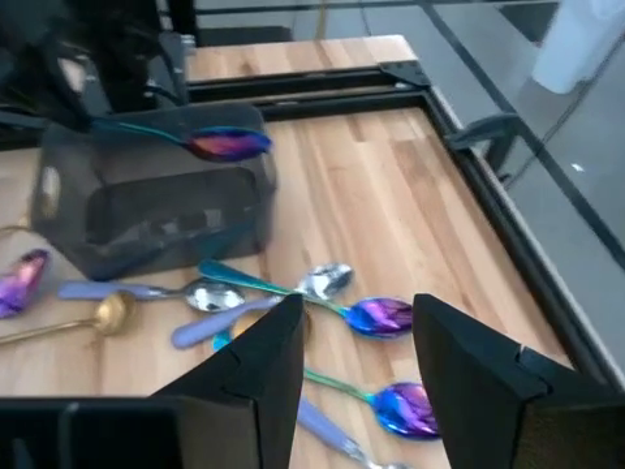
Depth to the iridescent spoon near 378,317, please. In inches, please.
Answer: 14.5 inches.
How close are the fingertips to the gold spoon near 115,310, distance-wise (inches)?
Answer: 12.4 inches.
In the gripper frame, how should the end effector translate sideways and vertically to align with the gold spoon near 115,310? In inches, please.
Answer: Left 7.5 inches; down 5.0 inches.
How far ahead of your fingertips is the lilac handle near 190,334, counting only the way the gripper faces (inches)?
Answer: 8.3 inches.
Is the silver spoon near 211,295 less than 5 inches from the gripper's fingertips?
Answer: No.
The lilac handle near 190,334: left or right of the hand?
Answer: Left.
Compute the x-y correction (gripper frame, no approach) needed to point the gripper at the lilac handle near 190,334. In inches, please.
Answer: Left 5.0 inches; down 5.8 inches.
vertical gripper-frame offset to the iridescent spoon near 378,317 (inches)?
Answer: Down 5.5 inches.
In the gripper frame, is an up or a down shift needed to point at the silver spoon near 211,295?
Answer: Down.
